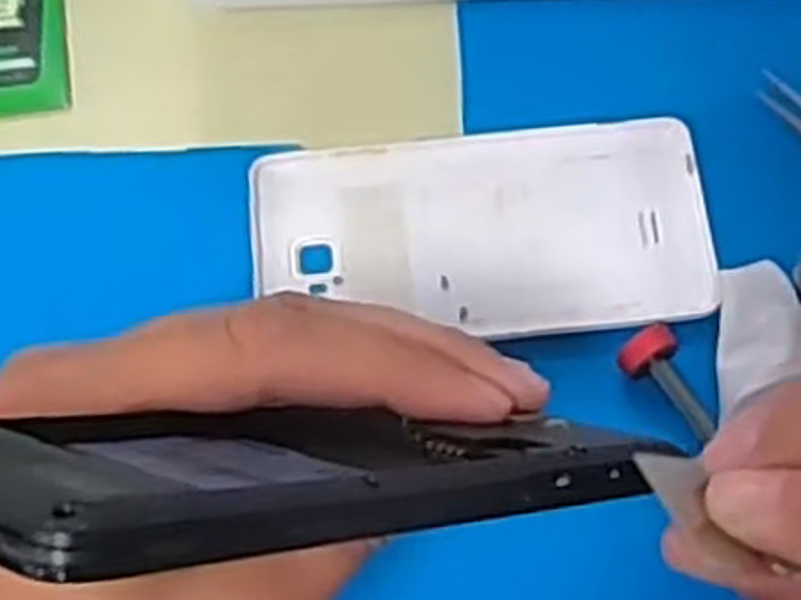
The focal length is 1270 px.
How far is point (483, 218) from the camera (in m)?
0.397
